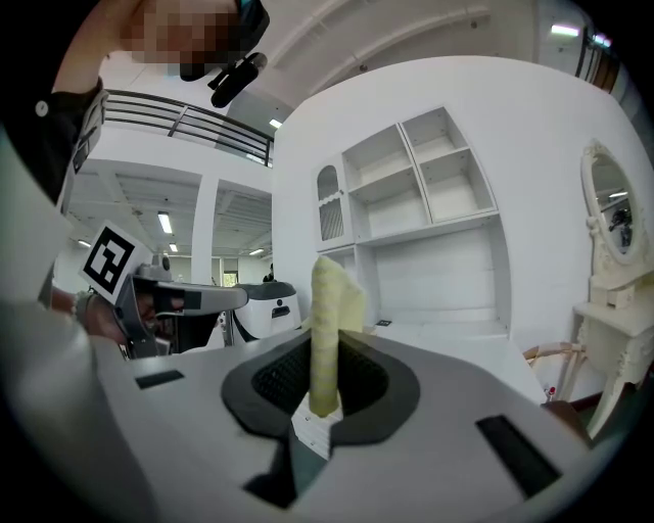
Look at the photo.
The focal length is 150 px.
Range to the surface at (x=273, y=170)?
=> 2.16 meters
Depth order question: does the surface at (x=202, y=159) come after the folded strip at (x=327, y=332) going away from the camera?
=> Yes
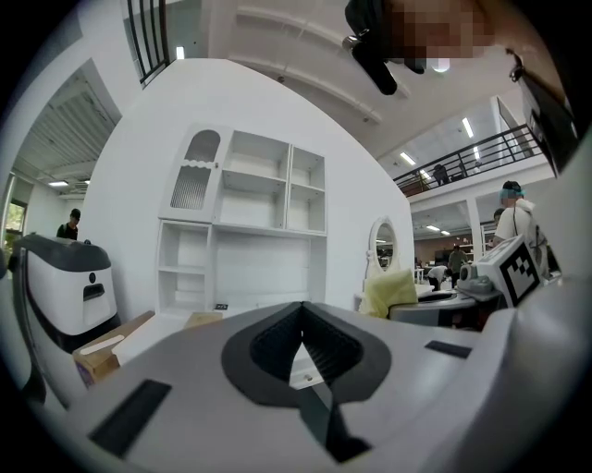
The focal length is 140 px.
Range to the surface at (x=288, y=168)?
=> 0.87 meters
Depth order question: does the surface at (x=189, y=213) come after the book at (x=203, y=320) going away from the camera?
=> Yes
